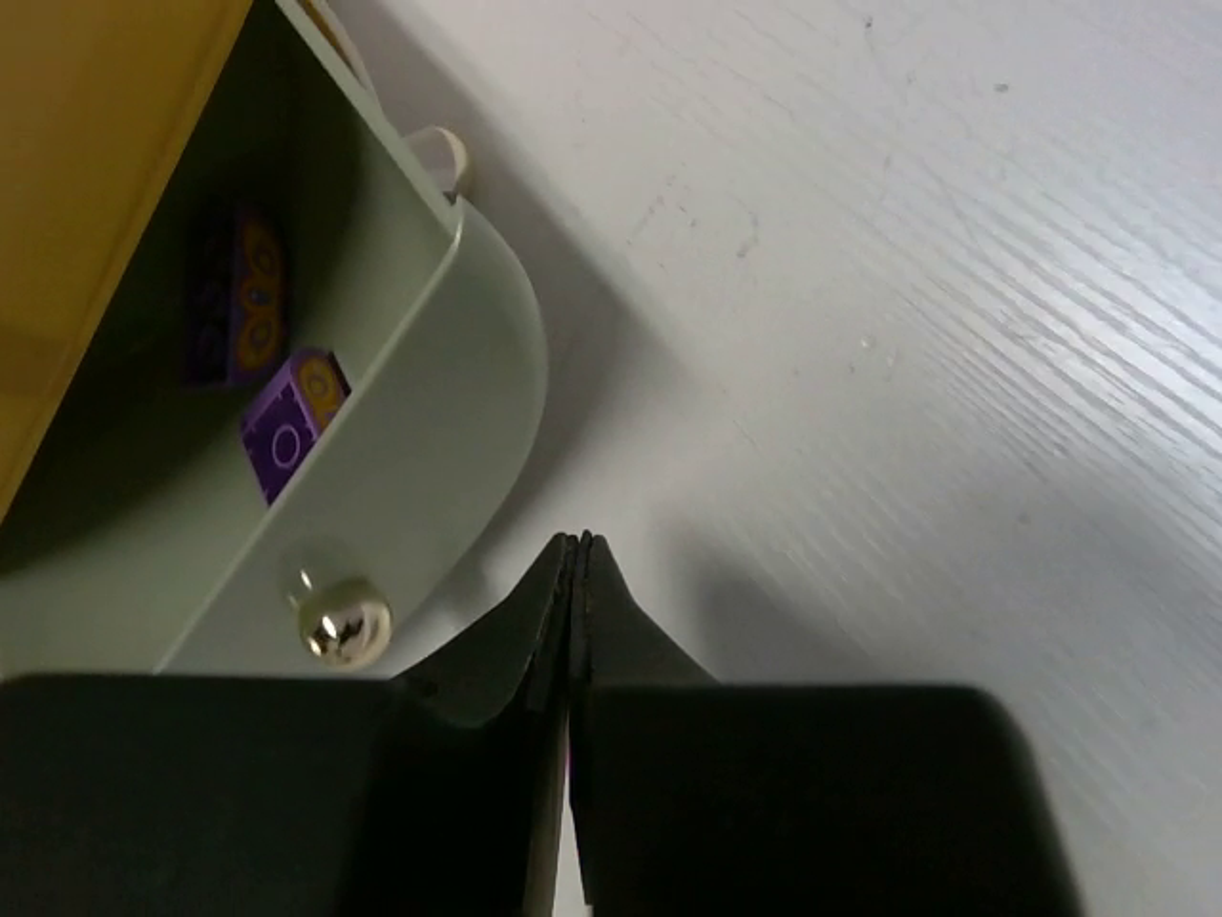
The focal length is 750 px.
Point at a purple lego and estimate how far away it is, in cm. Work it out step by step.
Pixel: (302, 396)
Edge pixels: (253, 465), (331, 356)
Size in the image = sqrt((331 - 253)^2 + (465 - 356)^2) = 134 px
True size ≈ 4.4 cm
Distance = focal length * true size / size in the image = 750 * 4.4 / 134 = 24.6 cm
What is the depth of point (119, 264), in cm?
17.9
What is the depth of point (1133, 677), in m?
0.148
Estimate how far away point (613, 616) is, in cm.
10.1
